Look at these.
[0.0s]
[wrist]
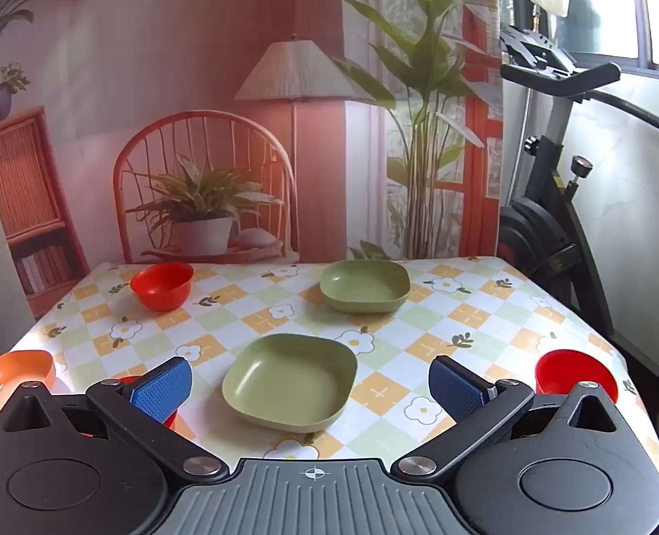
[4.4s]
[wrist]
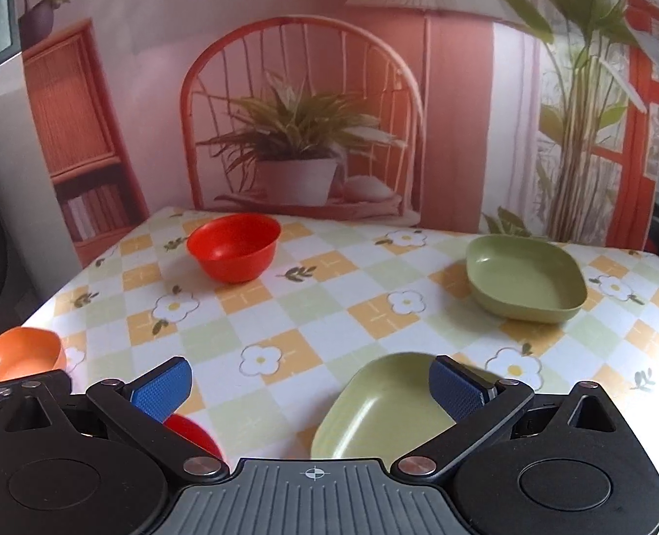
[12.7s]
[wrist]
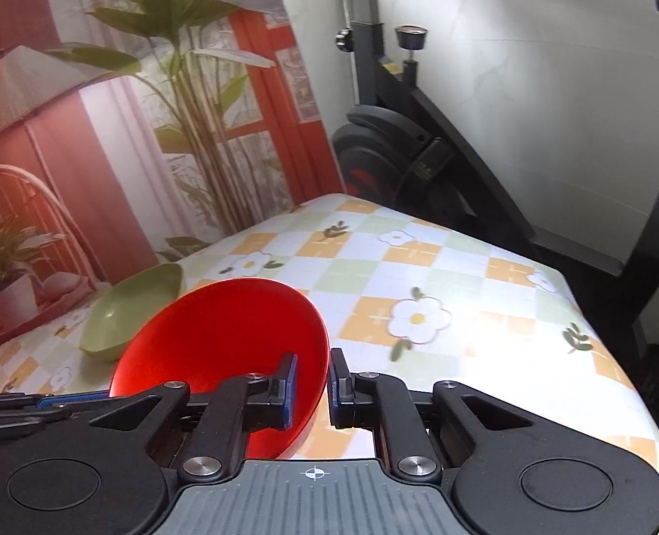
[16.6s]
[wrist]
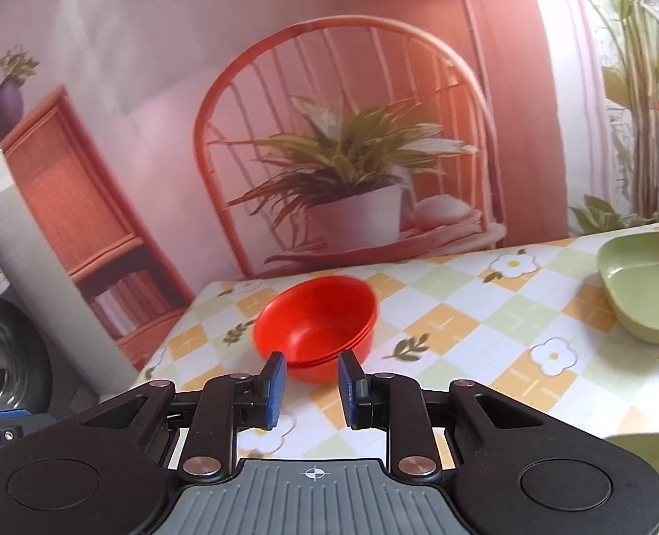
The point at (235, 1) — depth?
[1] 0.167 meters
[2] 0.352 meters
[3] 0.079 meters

[2] 0.352 meters

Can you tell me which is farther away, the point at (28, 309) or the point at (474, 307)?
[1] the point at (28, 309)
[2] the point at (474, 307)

[1] the point at (28, 309)

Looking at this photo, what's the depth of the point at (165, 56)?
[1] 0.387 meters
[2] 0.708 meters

[1] 0.387 meters

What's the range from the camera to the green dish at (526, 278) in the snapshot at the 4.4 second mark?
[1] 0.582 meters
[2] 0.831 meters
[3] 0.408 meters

[3] 0.408 meters

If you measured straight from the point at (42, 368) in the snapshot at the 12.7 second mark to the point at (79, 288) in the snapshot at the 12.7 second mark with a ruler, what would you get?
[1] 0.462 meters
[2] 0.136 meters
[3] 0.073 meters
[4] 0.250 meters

[4] 0.250 meters

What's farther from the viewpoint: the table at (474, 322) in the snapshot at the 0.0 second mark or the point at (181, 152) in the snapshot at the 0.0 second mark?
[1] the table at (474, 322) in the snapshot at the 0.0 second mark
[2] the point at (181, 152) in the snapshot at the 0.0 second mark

[2] the point at (181, 152) in the snapshot at the 0.0 second mark

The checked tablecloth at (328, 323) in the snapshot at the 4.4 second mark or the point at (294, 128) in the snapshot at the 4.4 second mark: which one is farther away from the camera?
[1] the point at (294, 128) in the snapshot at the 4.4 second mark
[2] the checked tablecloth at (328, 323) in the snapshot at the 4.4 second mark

[1] the point at (294, 128) in the snapshot at the 4.4 second mark

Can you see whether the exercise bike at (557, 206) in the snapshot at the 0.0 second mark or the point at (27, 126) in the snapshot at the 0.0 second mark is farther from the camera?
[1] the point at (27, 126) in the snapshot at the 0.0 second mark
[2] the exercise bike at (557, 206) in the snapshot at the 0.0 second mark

[2] the exercise bike at (557, 206) in the snapshot at the 0.0 second mark

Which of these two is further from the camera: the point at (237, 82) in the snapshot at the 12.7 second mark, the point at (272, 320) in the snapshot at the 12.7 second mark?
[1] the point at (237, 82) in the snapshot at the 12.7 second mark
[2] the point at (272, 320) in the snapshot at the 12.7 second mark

[1] the point at (237, 82) in the snapshot at the 12.7 second mark

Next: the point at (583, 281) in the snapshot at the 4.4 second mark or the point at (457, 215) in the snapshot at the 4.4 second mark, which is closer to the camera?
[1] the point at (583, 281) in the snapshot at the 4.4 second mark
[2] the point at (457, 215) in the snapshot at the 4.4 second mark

[1] the point at (583, 281) in the snapshot at the 4.4 second mark

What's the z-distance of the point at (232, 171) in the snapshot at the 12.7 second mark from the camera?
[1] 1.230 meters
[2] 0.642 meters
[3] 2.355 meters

[2] 0.642 meters

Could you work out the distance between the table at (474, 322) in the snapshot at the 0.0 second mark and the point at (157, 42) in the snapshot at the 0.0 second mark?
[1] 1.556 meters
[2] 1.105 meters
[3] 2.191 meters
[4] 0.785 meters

[4] 0.785 meters

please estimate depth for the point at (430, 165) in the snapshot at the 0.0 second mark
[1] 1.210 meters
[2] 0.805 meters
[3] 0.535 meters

[2] 0.805 meters

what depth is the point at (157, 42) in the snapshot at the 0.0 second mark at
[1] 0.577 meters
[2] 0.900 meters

[1] 0.577 meters

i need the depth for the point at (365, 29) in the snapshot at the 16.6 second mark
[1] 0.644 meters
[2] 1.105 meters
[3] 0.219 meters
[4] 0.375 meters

[4] 0.375 meters

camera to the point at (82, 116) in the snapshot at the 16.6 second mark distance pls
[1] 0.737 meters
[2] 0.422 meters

[2] 0.422 meters

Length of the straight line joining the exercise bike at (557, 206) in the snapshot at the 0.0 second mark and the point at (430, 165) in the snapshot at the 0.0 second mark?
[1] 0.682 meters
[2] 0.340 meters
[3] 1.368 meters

[2] 0.340 meters

